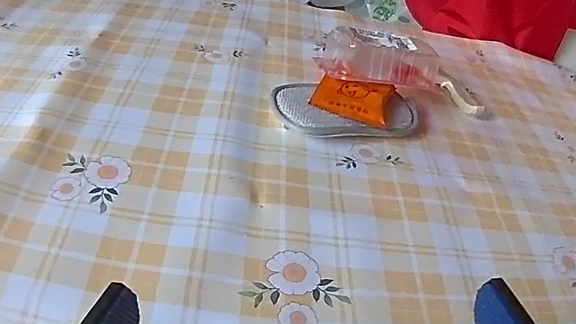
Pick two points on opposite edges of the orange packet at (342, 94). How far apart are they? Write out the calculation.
Actual size ≈ 7.4 cm
Opposite edges: (315, 88), (385, 105)
Size in the image = √((385 − 315)² + (105 − 88)²) = 72 px
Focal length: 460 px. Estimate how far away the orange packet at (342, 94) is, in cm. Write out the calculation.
Depth = focal length × actual size ÷ size in the image = 460 × 7.4 ÷ 72 = 47.3 cm
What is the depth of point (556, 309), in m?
0.33
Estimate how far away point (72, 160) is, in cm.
35.4
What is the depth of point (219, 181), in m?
0.37
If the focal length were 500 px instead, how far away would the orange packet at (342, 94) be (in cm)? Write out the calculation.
Depth = focal length × actual size ÷ size in the image = 500 × 7.4 ÷ 72 = 51.4 cm
